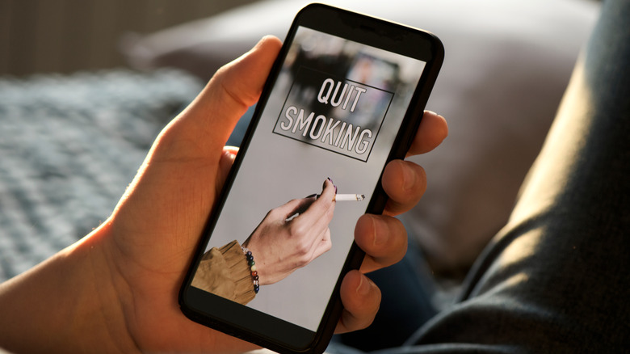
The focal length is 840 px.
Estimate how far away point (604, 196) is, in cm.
39.4
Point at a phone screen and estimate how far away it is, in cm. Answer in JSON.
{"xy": [315, 147], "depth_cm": 38.4}
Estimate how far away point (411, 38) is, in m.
0.382
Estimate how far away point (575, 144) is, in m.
0.424
